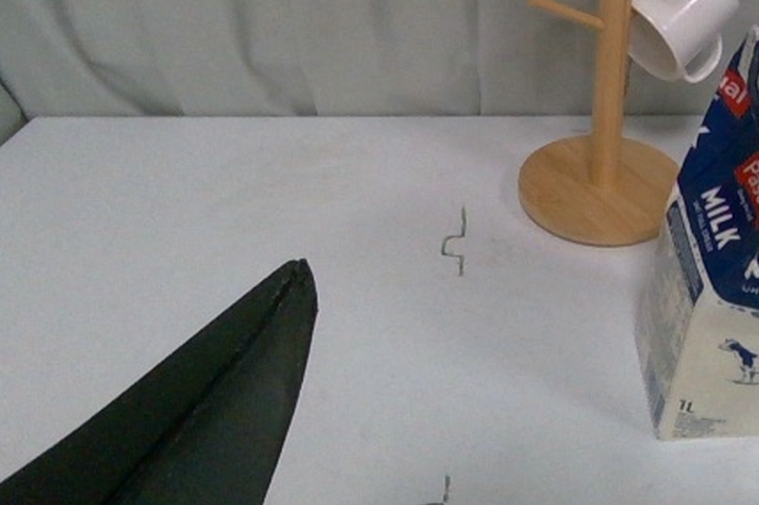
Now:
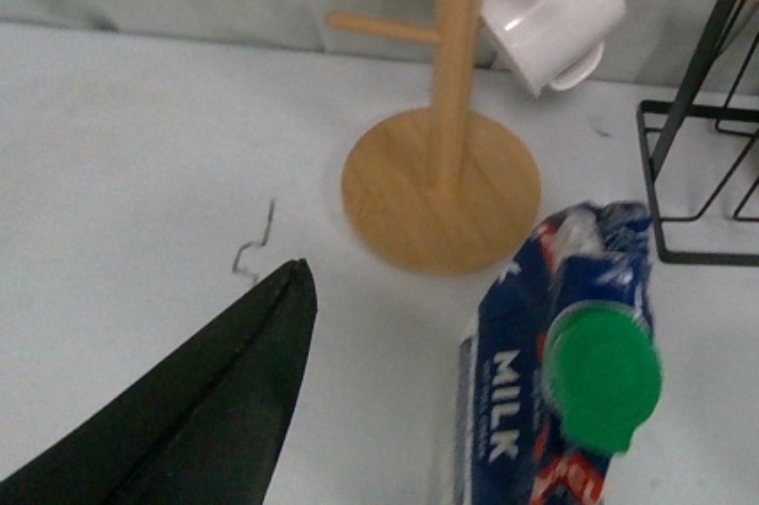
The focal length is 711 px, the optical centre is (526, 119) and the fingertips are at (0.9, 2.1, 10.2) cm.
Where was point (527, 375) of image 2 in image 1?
[733, 196]
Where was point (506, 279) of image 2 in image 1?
[699, 140]
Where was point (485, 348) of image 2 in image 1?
[690, 196]
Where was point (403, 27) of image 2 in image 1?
[579, 12]
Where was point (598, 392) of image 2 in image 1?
out of view
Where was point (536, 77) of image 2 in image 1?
[679, 52]
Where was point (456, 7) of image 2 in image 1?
out of view
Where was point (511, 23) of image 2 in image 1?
[656, 11]
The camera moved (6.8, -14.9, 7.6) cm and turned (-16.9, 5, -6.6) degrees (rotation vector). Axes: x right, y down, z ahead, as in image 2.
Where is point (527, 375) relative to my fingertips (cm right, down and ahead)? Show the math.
Match in image 1: (733, 196)
Lens distortion: small
Without the rotation = (733, 196) rotated by (16.9, -5, 6.6) degrees = (670, 5)
Shift in y = 5 − 375 = -370 px
Pixels from centre = 5 − 119 = -114 px
Depth = (focal length × move down − pixels from centre × move ahead) / shift = (711 × (-14.9) − (-114) × 7.6) / (-370) = (-10593.9 − (-866.4)) / (-370) = -9727.5 / (-370) = 26.3 cm
Right of the camera = (x − centre x) × depth / focal length = (527 − 526) × 26.3 / 711 = 0.0 cm
Down from the camera = (y − centre y) × depth / focal length = (375 − 119) × 26.3 / 711 = 9.5 cm
From the fingertips = (right, down, depth) − fingertips = (0.0, 9.5, 26.3) − (0.9, 2.1, 10.2) = (-0.9, 7.4, 16.1) cm
Would closing now pinch that exact spot? no
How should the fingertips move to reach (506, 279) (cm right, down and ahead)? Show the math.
Match in image 1: (699, 140)
Lens distortion: small
Without the rotation = (699, 140) rotated by (16.9, -5, 6.6) degrees = (647, -56)
Shift in y = -56 − 279 = -335 px
Pixels from centre = -56 − 119 = -175 px
Depth = (focal length × move down − pixels from centre × move ahead) / shift = (711 × (-14.9) − (-175) × 7.6) / (-335) = (-10593.9 − (-1330)) / (-335) = -9263.9 / (-335) = 27.7 cm
Right of the camera = (x − centre x) × depth / focal length = (506 − 526) × 27.7 / 711 = -0.8 cm
Down from the camera = (y − centre y) × depth / focal length = (279 − 119) × 27.7 / 711 = 6.2 cm
From the fingertips = (right, down, depth) − fingertips = (-0.8, 6.2, 27.7) − (0.9, 2.1, 10.2) = (-1.7, 4.1, 17.5) cm
Would closing now pinch that exact spot? no
